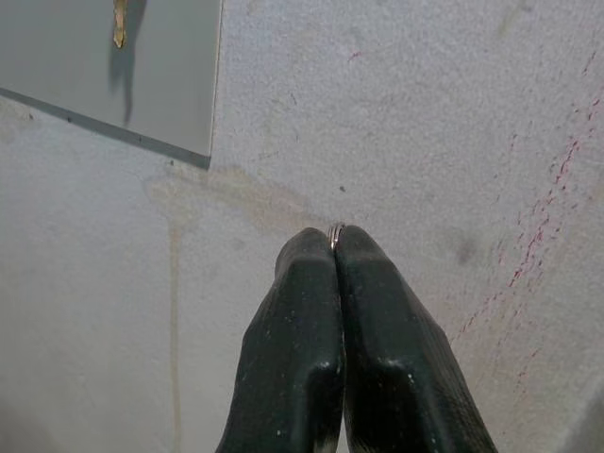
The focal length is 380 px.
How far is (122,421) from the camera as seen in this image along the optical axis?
437 millimetres

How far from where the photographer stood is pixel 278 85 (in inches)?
8.43

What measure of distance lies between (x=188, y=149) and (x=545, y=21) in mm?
209

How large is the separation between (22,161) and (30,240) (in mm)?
90

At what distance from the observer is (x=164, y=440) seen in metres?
0.406

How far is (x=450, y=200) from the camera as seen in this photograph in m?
0.190

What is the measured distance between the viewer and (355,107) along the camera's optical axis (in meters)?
0.198

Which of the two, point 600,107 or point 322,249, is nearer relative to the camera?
point 322,249

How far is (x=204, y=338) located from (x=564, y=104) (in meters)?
0.291

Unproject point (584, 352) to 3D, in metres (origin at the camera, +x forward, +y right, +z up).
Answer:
(0.183, 0.136, -0.063)

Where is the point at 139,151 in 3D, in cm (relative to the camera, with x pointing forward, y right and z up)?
(28.6, -12.2, 5.3)

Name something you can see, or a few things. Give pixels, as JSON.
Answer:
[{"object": "key ring", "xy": [335, 233]}]

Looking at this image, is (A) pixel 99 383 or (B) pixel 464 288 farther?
(A) pixel 99 383

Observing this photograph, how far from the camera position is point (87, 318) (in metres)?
0.402

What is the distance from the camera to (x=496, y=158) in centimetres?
17.4

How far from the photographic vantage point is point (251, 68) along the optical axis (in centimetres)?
21.9

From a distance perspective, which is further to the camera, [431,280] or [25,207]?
[25,207]

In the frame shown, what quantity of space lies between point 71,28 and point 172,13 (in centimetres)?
9.8
